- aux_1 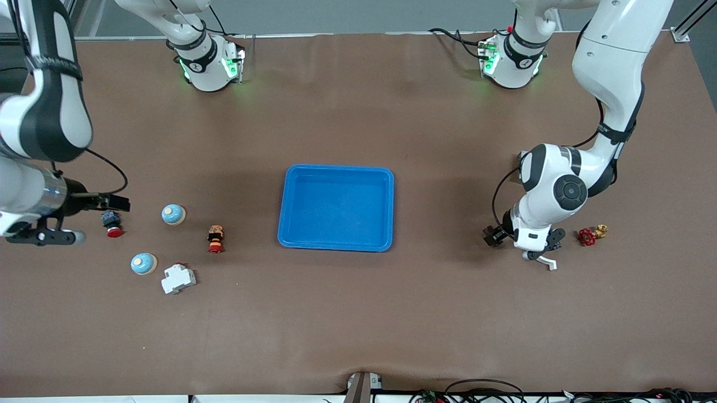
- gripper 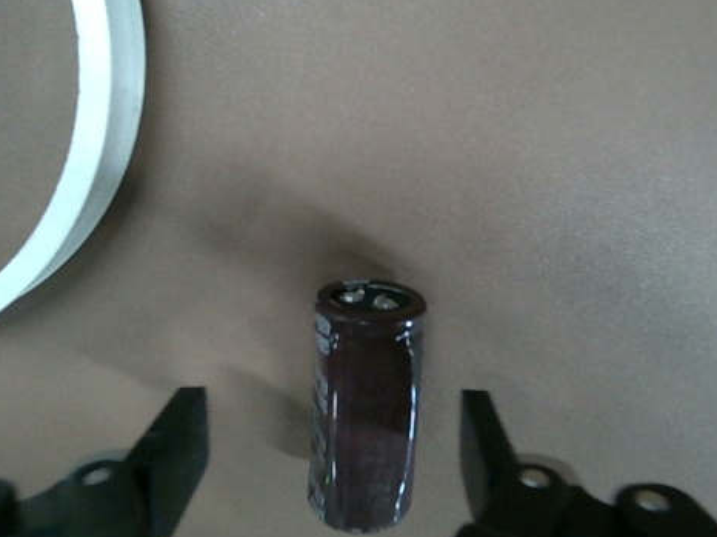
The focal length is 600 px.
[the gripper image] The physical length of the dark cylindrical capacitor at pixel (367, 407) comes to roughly 7 cm.
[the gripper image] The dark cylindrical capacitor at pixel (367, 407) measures 3 cm across.
